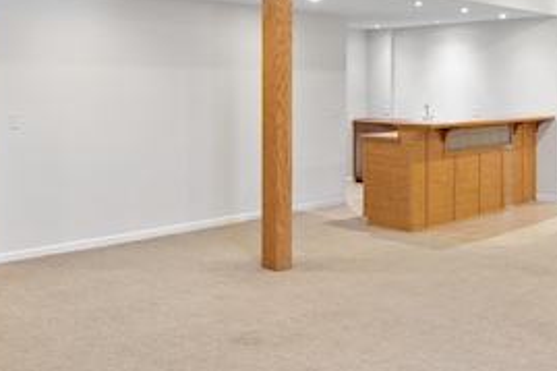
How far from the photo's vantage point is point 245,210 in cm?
721

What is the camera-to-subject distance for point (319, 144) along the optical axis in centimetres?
805

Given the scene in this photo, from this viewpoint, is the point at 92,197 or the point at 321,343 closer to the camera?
the point at 321,343

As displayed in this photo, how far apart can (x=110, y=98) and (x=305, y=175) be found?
278 cm

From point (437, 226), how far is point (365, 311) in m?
2.86

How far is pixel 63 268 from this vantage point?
17.2 ft

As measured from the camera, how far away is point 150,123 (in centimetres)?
622

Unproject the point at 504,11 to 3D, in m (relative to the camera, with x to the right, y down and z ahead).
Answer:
(2.65, -2.08, 8.11)

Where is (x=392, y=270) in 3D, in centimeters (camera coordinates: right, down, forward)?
(85, 62, 541)

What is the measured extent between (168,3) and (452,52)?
16.9ft

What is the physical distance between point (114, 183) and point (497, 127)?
452cm

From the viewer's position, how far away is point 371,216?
23.3 ft

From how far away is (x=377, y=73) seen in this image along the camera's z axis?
1115 centimetres

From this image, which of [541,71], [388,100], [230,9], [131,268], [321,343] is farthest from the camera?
[388,100]

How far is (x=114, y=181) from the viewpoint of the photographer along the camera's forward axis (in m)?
6.01

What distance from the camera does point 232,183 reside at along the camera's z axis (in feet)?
23.1

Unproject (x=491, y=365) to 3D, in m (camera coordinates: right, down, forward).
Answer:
(1.06, 0.89, 3.70)

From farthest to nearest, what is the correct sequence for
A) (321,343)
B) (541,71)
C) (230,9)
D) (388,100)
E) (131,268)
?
(388,100), (541,71), (230,9), (131,268), (321,343)

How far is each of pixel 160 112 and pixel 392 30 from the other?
5693 millimetres

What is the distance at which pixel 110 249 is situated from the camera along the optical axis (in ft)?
19.2

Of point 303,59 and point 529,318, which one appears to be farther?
point 303,59

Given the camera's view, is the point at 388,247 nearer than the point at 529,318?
No

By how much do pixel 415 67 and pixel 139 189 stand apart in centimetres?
585
